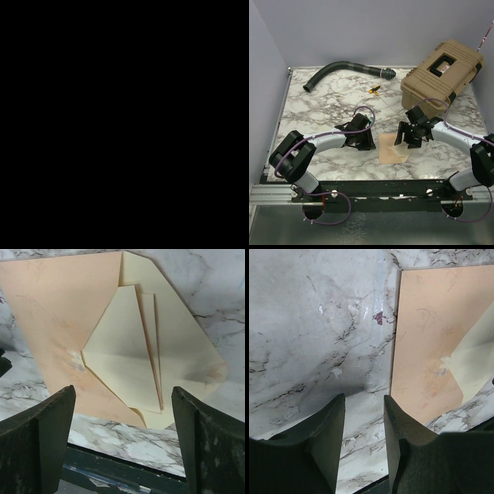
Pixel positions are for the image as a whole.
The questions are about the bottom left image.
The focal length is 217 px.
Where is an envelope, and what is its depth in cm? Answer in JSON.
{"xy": [58, 312], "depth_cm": 17.0}
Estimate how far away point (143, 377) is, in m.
0.18
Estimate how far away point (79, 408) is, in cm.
24.2
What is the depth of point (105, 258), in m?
0.13
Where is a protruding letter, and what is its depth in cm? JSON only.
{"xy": [118, 359], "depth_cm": 17.5}
